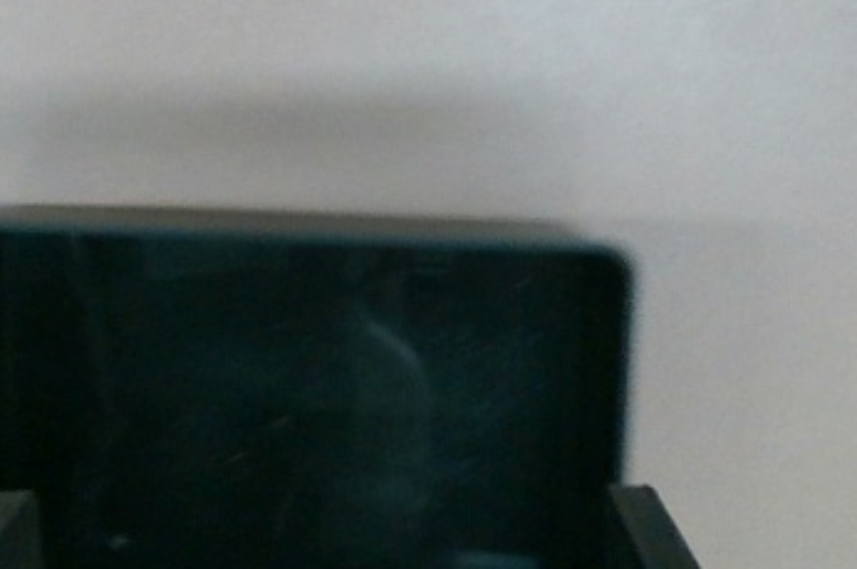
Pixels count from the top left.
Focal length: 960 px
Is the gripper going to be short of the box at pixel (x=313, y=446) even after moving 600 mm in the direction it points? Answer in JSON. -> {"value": false}
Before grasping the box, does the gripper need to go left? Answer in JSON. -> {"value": true}
